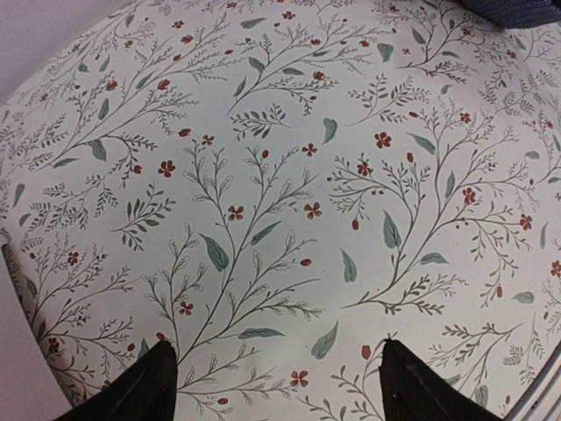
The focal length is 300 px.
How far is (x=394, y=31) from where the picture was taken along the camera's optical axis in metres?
0.301

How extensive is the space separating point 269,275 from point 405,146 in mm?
165

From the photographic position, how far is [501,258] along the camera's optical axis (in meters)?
0.215

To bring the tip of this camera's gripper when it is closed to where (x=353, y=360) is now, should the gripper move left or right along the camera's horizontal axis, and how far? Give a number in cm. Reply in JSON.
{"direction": "right", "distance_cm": 5.7}

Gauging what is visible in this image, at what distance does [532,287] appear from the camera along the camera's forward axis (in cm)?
20.3

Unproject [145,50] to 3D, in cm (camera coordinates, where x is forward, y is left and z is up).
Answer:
(31.2, 16.4, 19.4)

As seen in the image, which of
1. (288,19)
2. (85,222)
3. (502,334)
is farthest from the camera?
(288,19)

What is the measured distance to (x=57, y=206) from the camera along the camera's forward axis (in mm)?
254

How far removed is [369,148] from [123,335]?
269mm

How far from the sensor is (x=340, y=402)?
0.627ft

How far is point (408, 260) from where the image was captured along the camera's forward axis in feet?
0.727

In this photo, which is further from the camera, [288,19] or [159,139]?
[288,19]

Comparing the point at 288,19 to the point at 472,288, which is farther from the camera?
the point at 288,19

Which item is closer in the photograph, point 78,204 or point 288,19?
point 78,204

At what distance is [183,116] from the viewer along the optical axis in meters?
0.275

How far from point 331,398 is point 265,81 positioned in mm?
291

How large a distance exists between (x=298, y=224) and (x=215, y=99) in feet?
0.491

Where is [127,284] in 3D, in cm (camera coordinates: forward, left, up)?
(22.8, 12.8, -6.7)

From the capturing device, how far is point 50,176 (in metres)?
0.267

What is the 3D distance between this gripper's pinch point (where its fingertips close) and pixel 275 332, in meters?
0.125

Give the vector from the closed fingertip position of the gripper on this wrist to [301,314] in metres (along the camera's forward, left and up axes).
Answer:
(0.121, -0.018, -0.029)

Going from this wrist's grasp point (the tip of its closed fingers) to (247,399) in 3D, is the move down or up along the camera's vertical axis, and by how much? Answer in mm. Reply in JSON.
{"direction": "down", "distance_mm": 96}

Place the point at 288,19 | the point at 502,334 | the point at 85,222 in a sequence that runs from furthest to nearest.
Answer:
the point at 288,19, the point at 85,222, the point at 502,334

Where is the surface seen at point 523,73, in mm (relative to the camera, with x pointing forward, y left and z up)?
(279, -331, 179)

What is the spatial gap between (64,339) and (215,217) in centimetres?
19.2

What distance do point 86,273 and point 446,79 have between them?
41.8 cm

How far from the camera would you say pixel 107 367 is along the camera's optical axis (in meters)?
0.205
